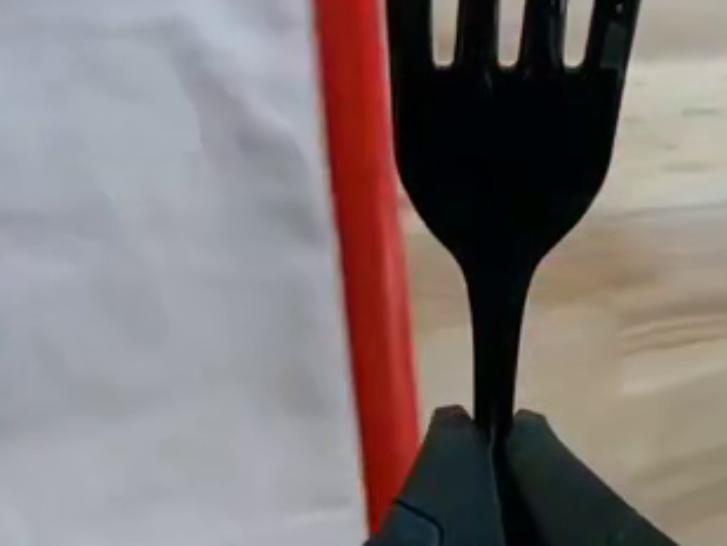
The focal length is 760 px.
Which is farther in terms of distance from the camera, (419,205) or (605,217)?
(605,217)

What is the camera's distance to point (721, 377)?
1.099 ft

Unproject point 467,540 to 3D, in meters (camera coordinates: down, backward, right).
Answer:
(0.024, -0.067, 0.009)

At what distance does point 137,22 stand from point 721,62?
238mm

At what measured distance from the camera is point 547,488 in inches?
3.04

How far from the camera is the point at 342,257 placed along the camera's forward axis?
0.836 ft

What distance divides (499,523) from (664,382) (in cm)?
28.1

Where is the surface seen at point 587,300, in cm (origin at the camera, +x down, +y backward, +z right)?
(1.1, -30.6, 9.2)

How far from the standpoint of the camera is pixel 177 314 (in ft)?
0.79

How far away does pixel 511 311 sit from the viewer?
99 millimetres

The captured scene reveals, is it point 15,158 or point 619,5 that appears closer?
point 619,5

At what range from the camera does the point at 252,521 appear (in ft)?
0.82

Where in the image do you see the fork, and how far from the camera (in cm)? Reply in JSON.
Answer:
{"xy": [504, 104], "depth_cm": 9.3}

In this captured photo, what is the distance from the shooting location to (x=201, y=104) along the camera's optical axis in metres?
0.24

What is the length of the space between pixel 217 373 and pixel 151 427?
2.6 centimetres

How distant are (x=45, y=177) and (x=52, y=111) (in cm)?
1.8

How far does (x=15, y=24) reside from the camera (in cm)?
21.8
